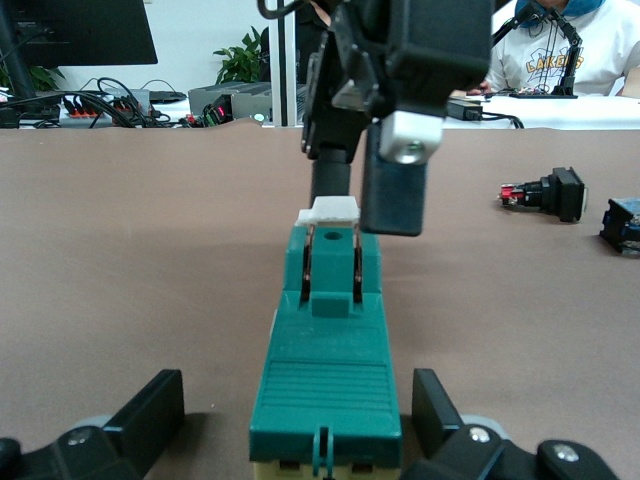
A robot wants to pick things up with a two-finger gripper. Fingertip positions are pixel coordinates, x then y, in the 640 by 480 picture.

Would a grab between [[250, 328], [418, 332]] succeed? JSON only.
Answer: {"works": false, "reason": "misses"}

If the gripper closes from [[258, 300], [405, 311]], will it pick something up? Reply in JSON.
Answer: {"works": true}

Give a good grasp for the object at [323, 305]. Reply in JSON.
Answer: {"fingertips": [[254, 308], [408, 306]]}

